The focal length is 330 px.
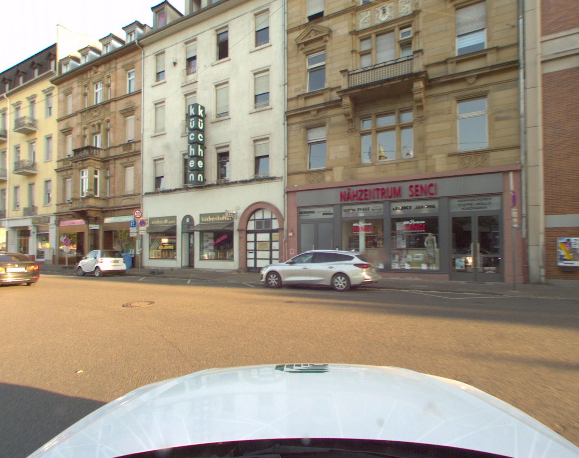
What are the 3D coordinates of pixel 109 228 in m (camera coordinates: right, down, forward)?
(-13.53, 0.00, 25.02)

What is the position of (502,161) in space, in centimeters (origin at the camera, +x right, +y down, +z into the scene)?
(853, -265, 1295)

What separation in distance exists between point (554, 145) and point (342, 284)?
9.62 metres

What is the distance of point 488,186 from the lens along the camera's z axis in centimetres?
1305

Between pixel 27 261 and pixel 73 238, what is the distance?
19.7 m

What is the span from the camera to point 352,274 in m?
11.2

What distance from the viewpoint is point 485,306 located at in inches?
304

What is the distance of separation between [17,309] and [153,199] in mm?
15181

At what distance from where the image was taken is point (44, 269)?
42.9 feet

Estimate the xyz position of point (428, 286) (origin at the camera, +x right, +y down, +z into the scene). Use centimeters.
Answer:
(526, 214, 1214)

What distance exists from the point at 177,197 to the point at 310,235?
9.96m

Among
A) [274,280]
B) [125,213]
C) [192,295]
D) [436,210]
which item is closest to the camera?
[192,295]

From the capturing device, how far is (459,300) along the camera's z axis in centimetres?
881

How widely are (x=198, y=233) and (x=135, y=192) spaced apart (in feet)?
22.4

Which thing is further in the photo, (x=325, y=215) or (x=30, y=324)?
(x=325, y=215)

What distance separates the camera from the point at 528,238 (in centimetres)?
1239

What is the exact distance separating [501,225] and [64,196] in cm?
3224

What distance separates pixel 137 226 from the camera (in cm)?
2333

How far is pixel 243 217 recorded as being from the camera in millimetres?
18994

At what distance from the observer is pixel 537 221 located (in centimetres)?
1228

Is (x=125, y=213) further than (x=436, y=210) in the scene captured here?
Yes

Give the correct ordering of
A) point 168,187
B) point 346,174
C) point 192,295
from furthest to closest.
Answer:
point 168,187, point 346,174, point 192,295

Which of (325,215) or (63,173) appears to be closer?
(325,215)
